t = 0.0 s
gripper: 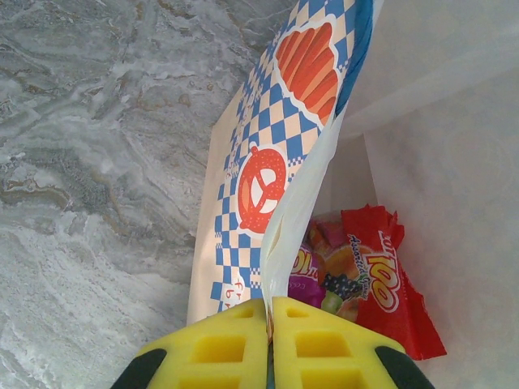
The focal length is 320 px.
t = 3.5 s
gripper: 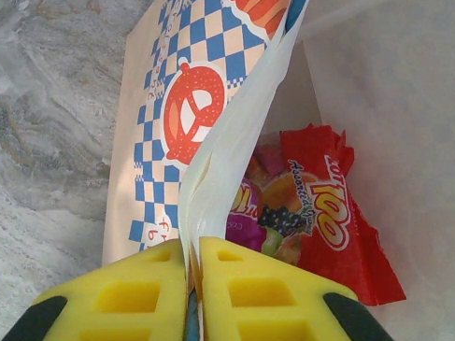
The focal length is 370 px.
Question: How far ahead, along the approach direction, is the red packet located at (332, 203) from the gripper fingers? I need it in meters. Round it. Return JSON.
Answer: {"result_m": 0.13}

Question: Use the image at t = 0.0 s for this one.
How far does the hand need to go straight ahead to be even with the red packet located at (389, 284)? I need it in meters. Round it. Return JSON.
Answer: {"result_m": 0.13}

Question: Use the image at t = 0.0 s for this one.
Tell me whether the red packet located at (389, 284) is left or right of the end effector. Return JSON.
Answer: {"result": "right"}

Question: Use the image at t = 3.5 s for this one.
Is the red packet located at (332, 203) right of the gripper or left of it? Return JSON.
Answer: {"result": "right"}

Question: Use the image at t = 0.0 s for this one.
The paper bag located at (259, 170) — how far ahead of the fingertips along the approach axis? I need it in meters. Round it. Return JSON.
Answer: {"result_m": 0.08}

